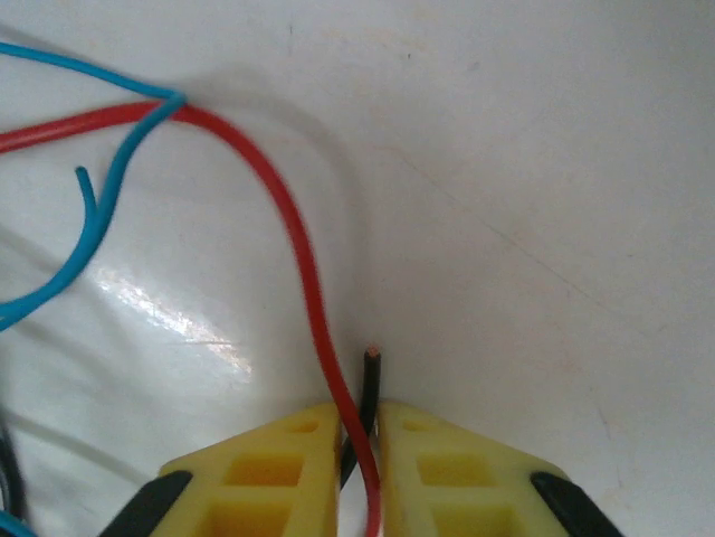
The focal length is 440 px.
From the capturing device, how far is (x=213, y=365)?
8.9cm

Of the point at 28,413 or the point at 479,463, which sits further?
the point at 28,413

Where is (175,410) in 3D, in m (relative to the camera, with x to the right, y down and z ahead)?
(-0.038, 0.030, 0.092)

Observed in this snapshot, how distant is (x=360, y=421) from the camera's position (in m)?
0.089

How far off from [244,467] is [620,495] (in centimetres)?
8.2

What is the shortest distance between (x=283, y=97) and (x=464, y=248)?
0.042 m

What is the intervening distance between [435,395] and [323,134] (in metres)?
0.056

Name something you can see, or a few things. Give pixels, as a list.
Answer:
- red wire (296, 235)
- black wire (369, 375)

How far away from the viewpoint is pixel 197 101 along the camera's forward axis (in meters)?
0.077

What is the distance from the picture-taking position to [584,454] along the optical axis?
9.3 cm

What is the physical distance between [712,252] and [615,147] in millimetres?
28

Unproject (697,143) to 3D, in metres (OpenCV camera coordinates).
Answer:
(0.061, -0.022, 0.077)

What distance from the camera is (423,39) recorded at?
74mm

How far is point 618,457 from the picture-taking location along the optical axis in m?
0.093

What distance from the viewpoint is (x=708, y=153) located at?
0.253 feet

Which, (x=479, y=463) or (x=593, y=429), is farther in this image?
(x=593, y=429)

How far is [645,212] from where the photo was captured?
0.080 metres
